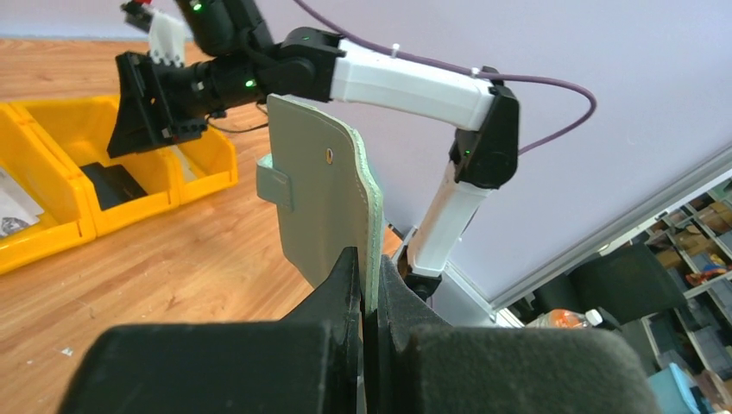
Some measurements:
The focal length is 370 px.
How big is the gap between the gripper tips and the yellow bin at [62, 230]?
=> 43.5 centimeters
